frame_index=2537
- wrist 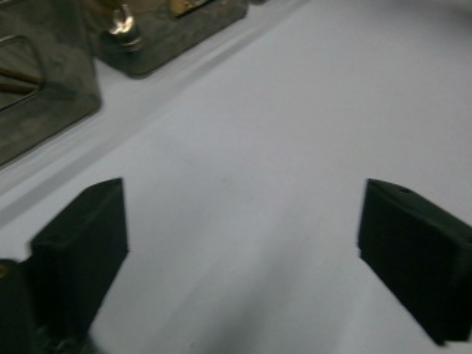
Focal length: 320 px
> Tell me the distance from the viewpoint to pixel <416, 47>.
31.0 cm
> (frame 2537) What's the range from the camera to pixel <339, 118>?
22.9 cm
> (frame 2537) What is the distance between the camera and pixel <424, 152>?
21.8 cm
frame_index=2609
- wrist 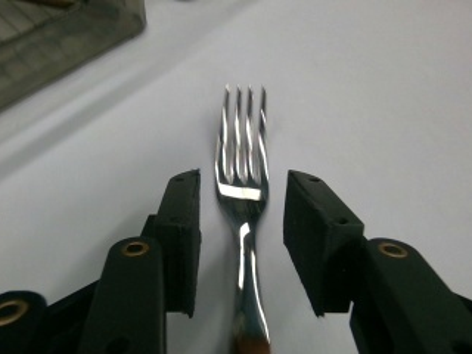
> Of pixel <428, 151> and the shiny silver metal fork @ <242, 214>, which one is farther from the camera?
Pixel <428, 151>
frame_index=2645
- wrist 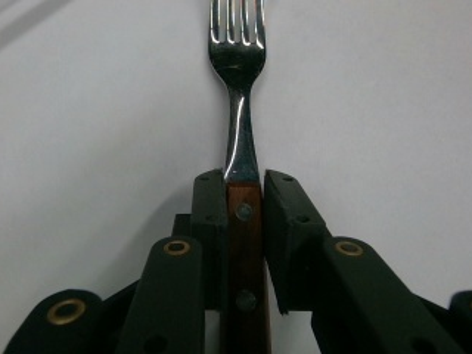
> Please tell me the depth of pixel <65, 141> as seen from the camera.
12.1 cm
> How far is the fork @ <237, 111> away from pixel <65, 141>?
6.8 cm
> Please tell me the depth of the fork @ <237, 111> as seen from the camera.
12.2 cm
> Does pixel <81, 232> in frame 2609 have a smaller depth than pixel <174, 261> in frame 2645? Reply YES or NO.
NO
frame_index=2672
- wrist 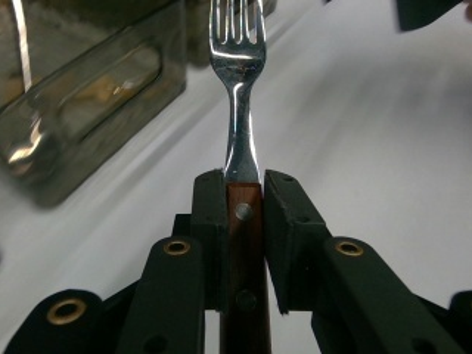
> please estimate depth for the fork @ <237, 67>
11.9 cm
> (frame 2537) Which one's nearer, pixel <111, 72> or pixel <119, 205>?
Pixel <119, 205>
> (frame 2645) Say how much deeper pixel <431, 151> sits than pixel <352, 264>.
6.6 cm
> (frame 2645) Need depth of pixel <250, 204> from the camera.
9.5 cm
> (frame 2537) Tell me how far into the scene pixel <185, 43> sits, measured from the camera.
24.6 cm
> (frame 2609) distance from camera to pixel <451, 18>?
23.0 cm
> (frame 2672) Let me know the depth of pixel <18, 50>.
28.1 cm
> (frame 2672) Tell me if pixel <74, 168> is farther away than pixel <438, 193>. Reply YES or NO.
NO
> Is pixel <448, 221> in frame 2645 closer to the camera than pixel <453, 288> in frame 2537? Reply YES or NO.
NO
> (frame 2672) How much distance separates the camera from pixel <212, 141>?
23.5 cm
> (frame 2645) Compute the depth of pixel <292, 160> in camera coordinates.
12.6 cm
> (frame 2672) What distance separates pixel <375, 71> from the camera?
30.1 cm
